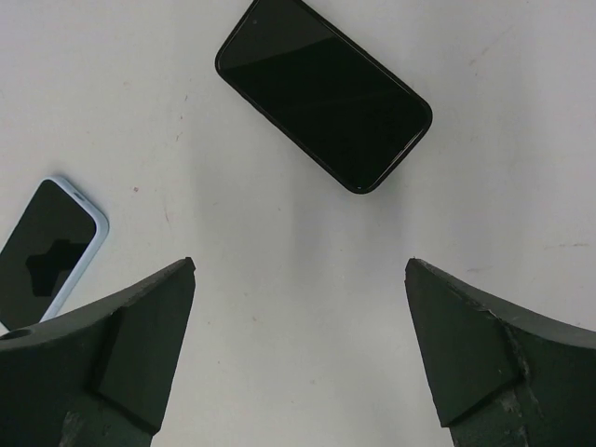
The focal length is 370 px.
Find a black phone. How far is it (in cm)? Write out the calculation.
Location: (315, 84)
Edge pixels: (241, 19), (402, 158)
Apparent size = sqrt((402 - 241)**2 + (158 - 19)**2) = 213 px
Actual size ~ 15.7 cm
Depth = focal length * actual size / apparent size = 370 * 15.7 / 213 = 27.3 cm
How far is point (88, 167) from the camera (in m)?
0.32
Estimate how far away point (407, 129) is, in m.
0.24
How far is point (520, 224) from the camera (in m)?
0.23
